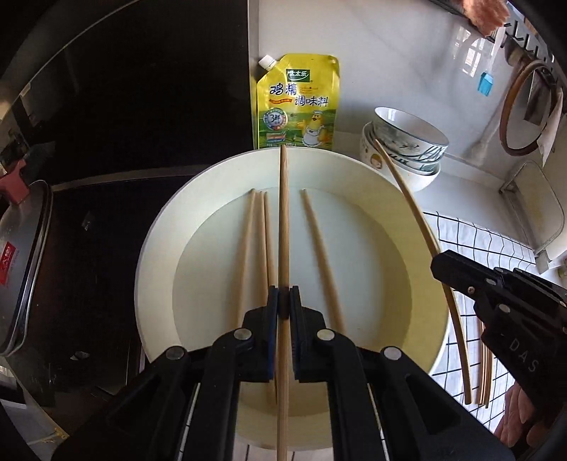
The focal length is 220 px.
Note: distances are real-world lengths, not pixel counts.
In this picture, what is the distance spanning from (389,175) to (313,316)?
24.5 cm

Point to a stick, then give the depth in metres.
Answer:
[284,227], 0.142 metres

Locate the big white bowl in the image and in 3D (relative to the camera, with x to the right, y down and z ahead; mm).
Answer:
[156,227], at (-117, -10, 176)

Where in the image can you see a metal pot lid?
(21, 259)

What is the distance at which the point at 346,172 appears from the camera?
0.243m

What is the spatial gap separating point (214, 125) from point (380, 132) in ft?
0.725

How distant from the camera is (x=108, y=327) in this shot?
190 mm

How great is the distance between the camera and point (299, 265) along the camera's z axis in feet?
0.734

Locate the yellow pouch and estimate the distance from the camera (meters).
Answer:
(297, 103), 0.284 meters

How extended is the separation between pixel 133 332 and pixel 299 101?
38.7 centimetres

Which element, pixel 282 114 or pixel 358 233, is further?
pixel 282 114

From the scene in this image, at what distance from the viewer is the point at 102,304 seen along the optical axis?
202 millimetres

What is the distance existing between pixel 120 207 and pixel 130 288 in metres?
0.155

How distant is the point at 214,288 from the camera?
0.207 m

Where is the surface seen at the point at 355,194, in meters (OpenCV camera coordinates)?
(0.090, -0.054, 0.257)

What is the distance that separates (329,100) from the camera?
0.909 ft

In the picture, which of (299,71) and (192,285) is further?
(299,71)

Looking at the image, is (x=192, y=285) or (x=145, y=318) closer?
(x=145, y=318)

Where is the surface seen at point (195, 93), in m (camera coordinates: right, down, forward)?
(-0.109, -0.179, 0.210)

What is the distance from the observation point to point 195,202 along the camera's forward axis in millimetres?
219

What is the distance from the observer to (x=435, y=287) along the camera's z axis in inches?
6.89
